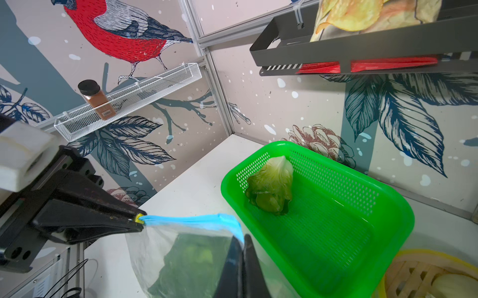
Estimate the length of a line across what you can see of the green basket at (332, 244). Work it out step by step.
Actual size ≈ 26.7 cm
Edges: (278, 267), (342, 165)
Size in pixels = √((342 − 278)² + (267 − 165)²) = 120 px
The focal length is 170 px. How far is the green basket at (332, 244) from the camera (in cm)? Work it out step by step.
Distance = focal length × actual size ÷ size in pixels = 170 × 26.7 ÷ 120 = 37.8 cm
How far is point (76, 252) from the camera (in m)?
0.573
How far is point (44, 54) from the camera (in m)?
0.456
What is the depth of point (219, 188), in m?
0.612
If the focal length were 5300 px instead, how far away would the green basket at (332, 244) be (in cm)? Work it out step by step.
Distance = focal length × actual size ÷ size in pixels = 5300 × 26.7 ÷ 120 = 1179.2 cm
